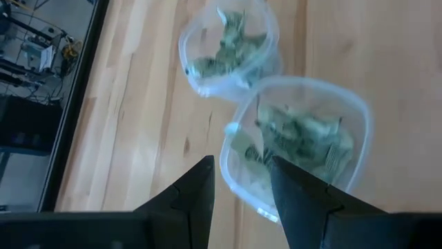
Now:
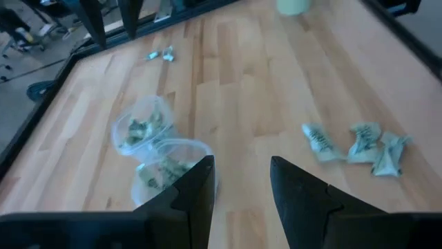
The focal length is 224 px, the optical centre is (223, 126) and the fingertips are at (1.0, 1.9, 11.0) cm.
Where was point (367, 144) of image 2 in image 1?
out of view
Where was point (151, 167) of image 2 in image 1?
[247, 120]
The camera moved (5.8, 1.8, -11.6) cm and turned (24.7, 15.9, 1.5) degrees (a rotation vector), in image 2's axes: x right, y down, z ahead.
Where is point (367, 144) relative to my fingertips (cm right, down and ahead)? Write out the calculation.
Match in image 1: out of view, so can't triangulate
Depth by eye ~ 24.0 cm
Right of the camera ~ 15.6 cm
Down from the camera ~ 1.9 cm
Offset = (right, down, depth) - fingertips = (15.6, 1.9, 24.0) - (1.0, 1.9, 11.0) = (14.6, 0.0, 13.0) cm
Between the fingers? no
